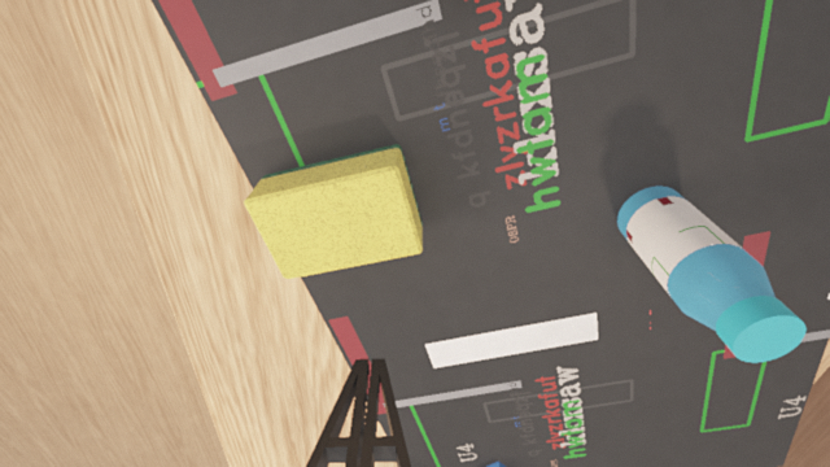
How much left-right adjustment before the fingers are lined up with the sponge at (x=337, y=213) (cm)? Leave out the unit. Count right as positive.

-3.1

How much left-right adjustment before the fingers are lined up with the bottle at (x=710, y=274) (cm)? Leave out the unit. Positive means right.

+16.1

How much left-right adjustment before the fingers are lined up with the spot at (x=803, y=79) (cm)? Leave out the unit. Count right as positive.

+23.7

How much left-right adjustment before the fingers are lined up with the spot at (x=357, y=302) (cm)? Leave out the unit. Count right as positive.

-3.1

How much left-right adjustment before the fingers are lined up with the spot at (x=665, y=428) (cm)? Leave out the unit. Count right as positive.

+26.9

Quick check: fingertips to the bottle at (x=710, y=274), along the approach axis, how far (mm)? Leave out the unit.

79

